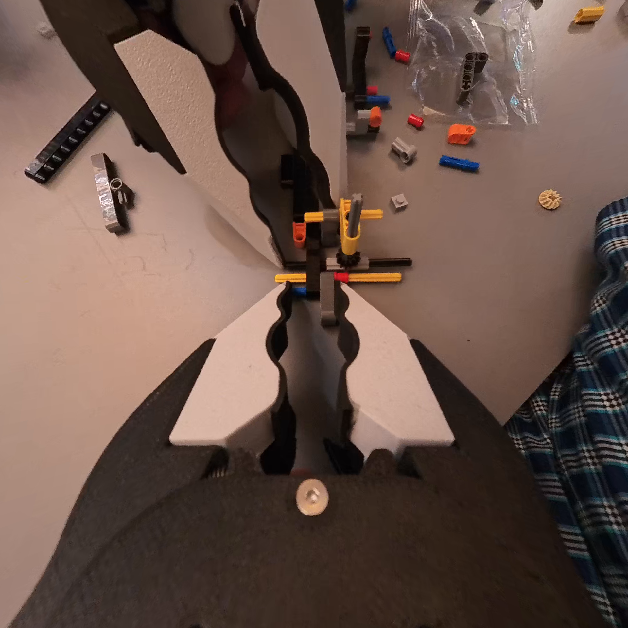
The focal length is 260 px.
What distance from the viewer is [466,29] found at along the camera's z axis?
199 mm

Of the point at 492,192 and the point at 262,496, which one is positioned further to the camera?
the point at 492,192

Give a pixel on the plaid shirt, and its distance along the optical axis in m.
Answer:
[591,374], 0.122 m

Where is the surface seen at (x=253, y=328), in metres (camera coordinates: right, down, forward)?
(-0.023, 0.006, 0.099)

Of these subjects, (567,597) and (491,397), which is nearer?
(567,597)

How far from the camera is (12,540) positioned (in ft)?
0.410

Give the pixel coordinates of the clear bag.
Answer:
[472,64]

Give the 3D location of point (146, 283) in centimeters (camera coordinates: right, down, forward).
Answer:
(-9.9, -1.8, 15.5)

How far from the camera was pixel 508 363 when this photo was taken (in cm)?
14.6

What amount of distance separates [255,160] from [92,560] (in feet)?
0.633

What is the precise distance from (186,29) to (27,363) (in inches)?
7.03

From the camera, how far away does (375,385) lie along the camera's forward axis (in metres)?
0.076

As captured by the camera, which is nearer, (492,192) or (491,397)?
(491,397)

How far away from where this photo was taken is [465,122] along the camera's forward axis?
0.593 feet

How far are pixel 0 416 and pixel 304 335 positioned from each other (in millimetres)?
164

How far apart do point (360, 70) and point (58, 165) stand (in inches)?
8.24

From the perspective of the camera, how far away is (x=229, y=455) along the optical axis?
0.062 m

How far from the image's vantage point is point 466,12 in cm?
20.3

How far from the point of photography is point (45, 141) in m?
0.176

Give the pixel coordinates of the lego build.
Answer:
(334, 258)
